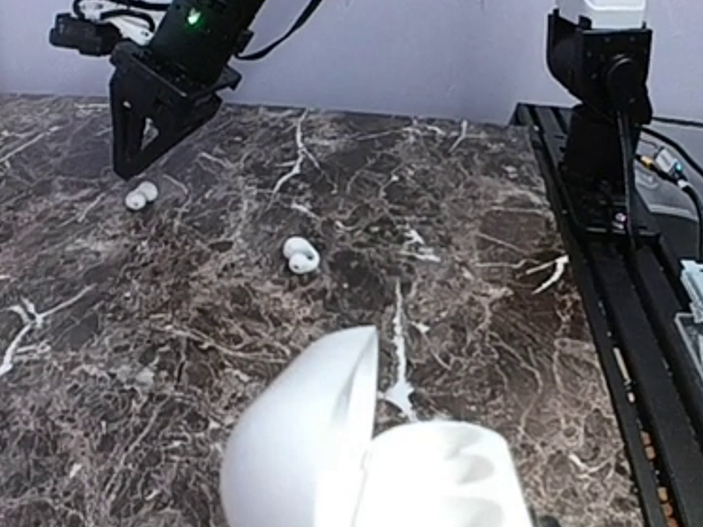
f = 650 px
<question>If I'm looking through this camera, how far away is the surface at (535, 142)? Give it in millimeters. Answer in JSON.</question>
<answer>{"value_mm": 627}</answer>
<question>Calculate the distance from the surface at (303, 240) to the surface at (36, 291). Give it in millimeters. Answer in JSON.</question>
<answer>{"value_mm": 178}</answer>
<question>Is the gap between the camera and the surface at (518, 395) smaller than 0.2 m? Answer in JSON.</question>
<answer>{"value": false}</answer>
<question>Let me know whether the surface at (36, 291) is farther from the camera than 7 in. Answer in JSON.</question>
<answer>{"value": true}</answer>
